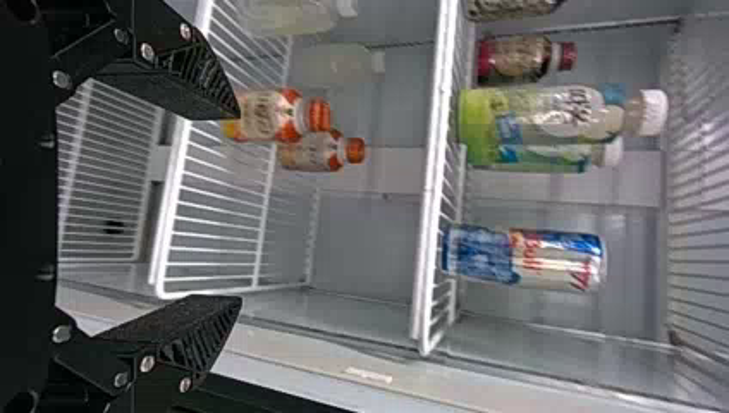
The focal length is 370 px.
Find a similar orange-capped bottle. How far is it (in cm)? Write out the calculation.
Location: (279, 116)
Edges: (275, 90), (275, 140)
Apparent size = 140 - 90 = 50 px
Actual size ~ 5.7 cm
Depth = focal length * actual size / apparent size = 370 * 5.7 / 50 = 42.2 cm
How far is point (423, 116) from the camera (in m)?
0.684
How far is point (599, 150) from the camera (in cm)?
42.7
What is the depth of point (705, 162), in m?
0.465
